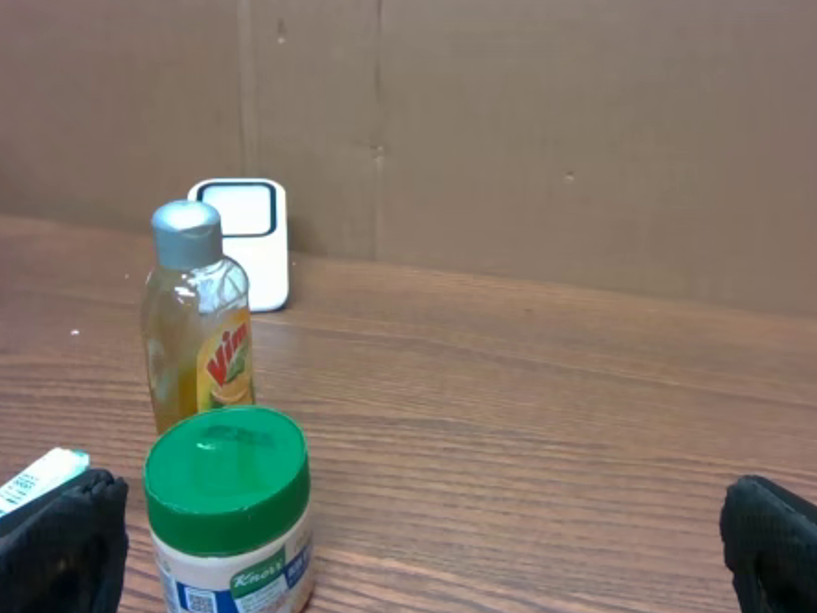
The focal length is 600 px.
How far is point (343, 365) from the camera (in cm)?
46.5
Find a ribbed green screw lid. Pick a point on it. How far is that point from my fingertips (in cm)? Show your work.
Where the fingertips would meet: pixel (436, 503), depth ≈ 9.5 cm
Ribbed green screw lid: pixel (229, 459), depth ≈ 24.6 cm
Forward = object depth − fingertip depth = 24.6 − 9.5 = 15.1 cm
Right of the fingertips ≈ -8.6 cm
Down from the fingertips ≈ 3.8 cm
Distance = √(forward² + right² + down²) = √(15.1² + (-8.6)² + 3.8²) = 17.8 cm
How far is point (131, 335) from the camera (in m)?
0.48
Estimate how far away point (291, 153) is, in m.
0.62
